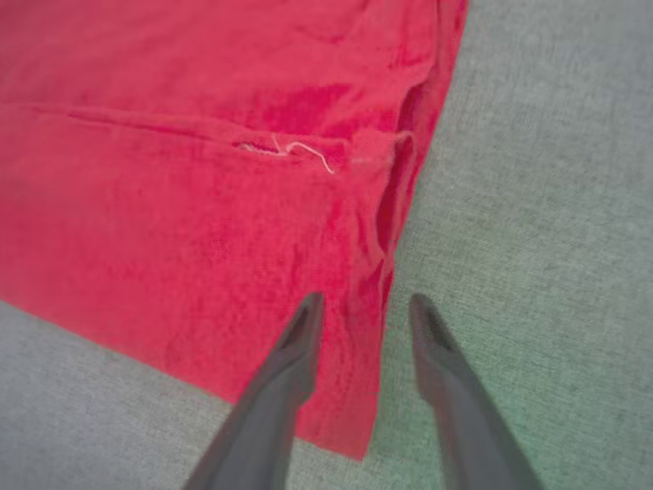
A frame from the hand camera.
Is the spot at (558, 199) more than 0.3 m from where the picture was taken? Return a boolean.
False
